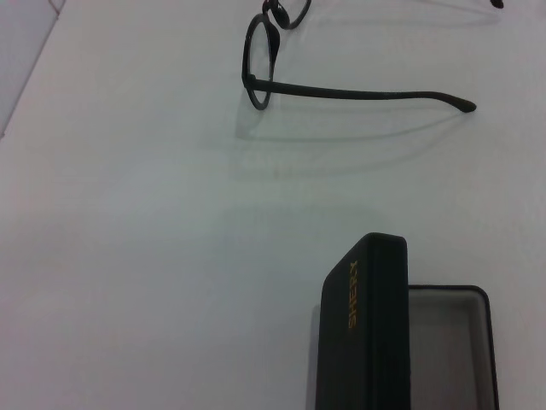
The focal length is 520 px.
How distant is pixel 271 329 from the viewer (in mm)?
283

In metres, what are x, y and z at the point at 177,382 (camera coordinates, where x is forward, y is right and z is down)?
(0.280, -0.048, 0.093)

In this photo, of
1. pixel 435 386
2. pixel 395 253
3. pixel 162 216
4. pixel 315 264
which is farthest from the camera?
pixel 162 216

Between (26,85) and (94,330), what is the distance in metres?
0.233

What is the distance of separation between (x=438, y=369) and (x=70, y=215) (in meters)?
0.249

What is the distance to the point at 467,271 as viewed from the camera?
27.5 centimetres

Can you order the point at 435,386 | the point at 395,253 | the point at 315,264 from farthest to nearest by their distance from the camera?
the point at 315,264, the point at 435,386, the point at 395,253

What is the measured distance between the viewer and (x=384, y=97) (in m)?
0.340

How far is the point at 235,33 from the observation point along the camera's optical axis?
411 millimetres

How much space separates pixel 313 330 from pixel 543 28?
9.92 inches

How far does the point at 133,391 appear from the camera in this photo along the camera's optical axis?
0.283 metres

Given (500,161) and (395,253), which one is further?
(500,161)

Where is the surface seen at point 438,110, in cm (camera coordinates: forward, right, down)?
(33.2, 10.8, -6.2)

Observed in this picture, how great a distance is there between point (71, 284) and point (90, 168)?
88 millimetres

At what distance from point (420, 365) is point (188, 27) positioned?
0.314 metres

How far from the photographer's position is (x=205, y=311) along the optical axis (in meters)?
0.297

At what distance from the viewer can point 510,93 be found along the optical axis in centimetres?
32.6

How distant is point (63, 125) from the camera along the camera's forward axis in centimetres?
39.9

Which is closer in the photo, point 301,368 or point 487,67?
point 301,368

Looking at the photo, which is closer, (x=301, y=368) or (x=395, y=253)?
(x=395, y=253)

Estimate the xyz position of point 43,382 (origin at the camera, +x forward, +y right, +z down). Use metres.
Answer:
(0.298, -0.127, 0.099)

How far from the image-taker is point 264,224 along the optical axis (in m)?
0.317

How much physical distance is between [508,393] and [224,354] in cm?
14.0
